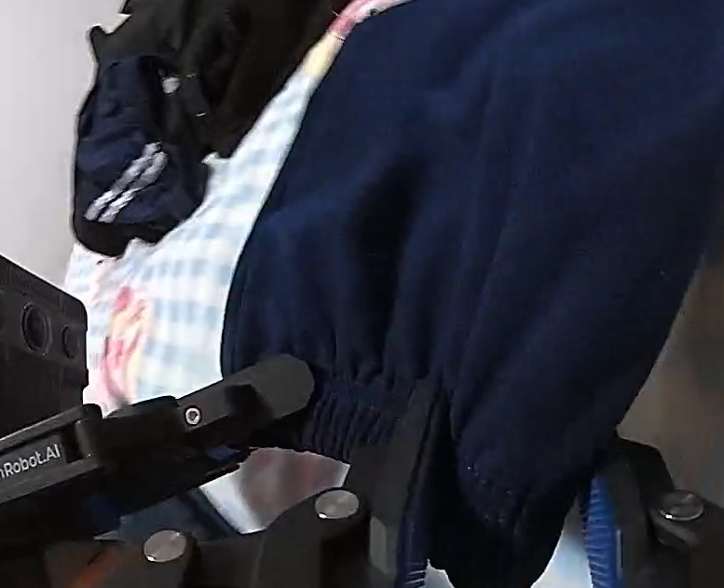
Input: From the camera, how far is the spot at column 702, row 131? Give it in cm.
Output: 10.4 cm
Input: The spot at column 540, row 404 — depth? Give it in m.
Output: 0.103 m
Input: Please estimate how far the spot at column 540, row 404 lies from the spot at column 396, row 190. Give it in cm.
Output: 9.3 cm
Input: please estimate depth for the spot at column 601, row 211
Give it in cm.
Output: 10.9 cm
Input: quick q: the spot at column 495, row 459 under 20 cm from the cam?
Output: yes
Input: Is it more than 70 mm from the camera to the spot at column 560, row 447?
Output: yes
